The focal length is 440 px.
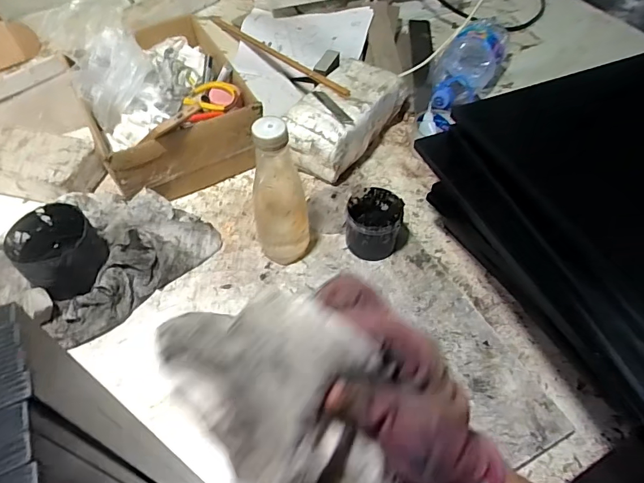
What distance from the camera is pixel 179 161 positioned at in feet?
2.268

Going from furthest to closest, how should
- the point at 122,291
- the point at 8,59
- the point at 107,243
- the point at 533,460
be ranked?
the point at 8,59 → the point at 107,243 → the point at 122,291 → the point at 533,460

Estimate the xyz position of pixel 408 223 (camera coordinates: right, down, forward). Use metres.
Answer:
(0.146, -0.030, 0.746)

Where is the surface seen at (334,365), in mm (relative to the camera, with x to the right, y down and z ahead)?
(5, 51, 183)

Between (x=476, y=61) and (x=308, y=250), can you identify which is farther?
(x=476, y=61)

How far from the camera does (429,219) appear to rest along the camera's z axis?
0.746 m

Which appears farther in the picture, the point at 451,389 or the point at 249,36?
the point at 249,36

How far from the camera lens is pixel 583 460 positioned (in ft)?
1.629

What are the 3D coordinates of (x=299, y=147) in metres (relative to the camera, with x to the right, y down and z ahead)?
(-0.037, -0.153, 0.725)

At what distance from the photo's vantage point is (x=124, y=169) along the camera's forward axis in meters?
0.647

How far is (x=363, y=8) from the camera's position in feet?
3.339

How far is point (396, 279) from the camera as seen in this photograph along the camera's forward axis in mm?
650

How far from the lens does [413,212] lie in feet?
2.462

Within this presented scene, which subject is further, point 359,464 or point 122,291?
point 122,291

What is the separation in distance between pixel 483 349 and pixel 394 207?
224mm

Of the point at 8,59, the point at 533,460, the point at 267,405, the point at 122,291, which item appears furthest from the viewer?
the point at 8,59

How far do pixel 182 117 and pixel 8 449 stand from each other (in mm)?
541

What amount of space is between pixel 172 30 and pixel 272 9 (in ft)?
0.975

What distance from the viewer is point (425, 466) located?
0.212 m

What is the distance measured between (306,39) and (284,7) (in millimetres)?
137

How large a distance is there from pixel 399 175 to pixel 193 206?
365mm

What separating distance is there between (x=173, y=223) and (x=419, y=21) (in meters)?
0.831

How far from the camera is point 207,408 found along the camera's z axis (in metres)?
0.202
